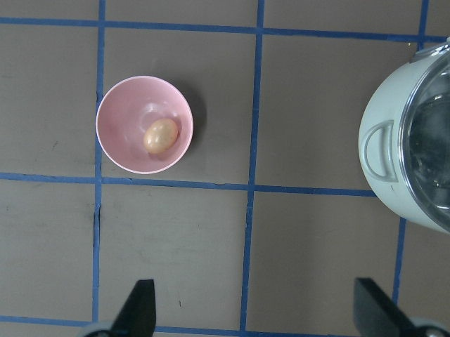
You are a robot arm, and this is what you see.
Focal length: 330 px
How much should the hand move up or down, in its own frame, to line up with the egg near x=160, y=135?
2.9 in up

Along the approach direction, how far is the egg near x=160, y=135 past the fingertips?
12.5 in

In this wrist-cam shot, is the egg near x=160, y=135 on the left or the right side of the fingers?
Left

